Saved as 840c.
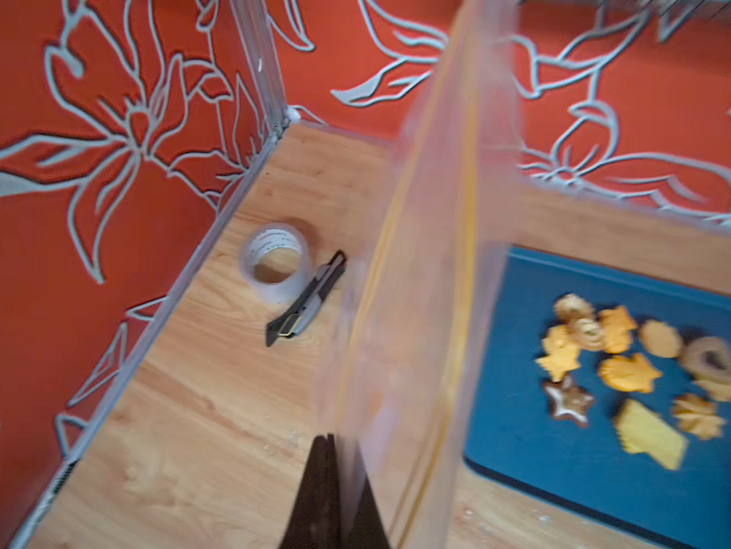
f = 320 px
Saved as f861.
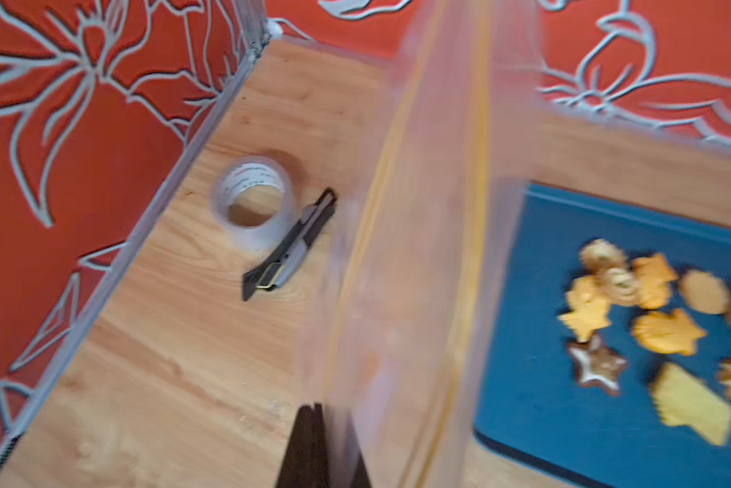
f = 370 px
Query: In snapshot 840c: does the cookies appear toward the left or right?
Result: right
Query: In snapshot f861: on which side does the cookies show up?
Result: right
